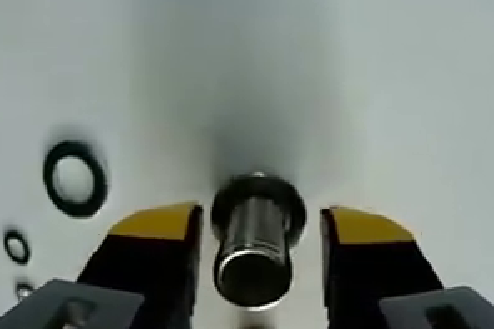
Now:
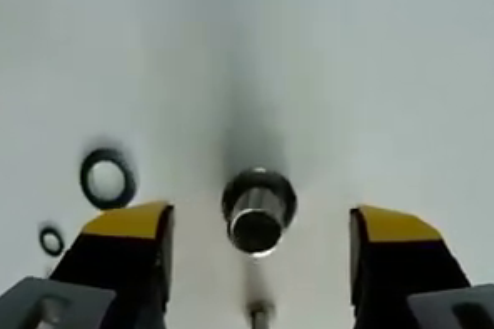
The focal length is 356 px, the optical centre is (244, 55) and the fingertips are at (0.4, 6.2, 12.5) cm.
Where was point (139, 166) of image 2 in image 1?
[111, 164]
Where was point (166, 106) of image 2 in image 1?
[143, 90]
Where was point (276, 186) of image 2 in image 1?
[278, 196]
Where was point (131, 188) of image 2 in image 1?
[103, 189]
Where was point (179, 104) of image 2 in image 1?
[159, 88]
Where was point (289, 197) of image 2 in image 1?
[296, 209]
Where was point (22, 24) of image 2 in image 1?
out of view
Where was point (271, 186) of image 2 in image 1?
[272, 196]
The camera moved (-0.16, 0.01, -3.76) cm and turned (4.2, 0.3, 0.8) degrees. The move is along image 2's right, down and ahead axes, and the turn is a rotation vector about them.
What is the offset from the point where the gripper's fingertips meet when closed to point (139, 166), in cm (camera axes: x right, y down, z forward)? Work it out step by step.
Match in image 1: (111, 164)
Lens distortion: large, but it mostly cancels out here
With the camera's turn undone = (111, 164) rotated by (-4.2, -0.3, -0.8) degrees = (107, 195)
Shift in x = 107 − 139 = -32 px
Pixels from centre = 107 − 244 = -137 px
Depth = (focal length × move right − pixels from centre × move ahead) ÷ shift = (356 × (-0.16) − (-137) × (-3.76)) ÷ (-32) = (-56.96 − 515.12) ÷ (-32) = -572.08 ÷ (-32) = 17.9 cm
Right of the camera ≈ -5.7 cm
Down from the camera ≈ 5.9 cm
From the fingertips = (right, down, depth) − fingertips = (-5.7, 5.9, 17.9) − (0.4, 6.2, 12.5) = (-6.1, -0.3, 5.4) cm
Would the fingertips close on that exact spot? no
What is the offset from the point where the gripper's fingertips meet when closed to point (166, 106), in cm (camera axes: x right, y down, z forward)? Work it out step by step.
Match in image 1: (143, 90)
Lens distortion: small
With the camera's turn undone = (143, 90) rotated by (-4.2, -0.3, -0.8) degrees = (141, 118)
Shift in x = 141 − 166 = -25 px
Pixels from centre = 141 − 244 = -103 px
Depth = (focal length × move right − pixels from centre × move ahead) ÷ shift = (356 × (-0.16) − (-103) × (-3.76)) ÷ (-25) = (-56.96 − 387.28) ÷ (-25) = -444.24 ÷ (-25) = 17.8 cm
Right of the camera = (x − centre x) × depth ÷ focal length = (166 − 244) × 17.8 ÷ 356 = -3.9 cm
Down from the camera = (y − centre y) × depth ÷ focal length = (106 − 55) × 17.8 ÷ 356 = 2.6 cm
From the fingertips = (right, down, depth) − fingertips = (-3.9, 2.6, 17.8) − (0.4, 6.2, 12.5) = (-4.3, -3.6, 5.3) cm
Would the fingertips close on that exact spot? no
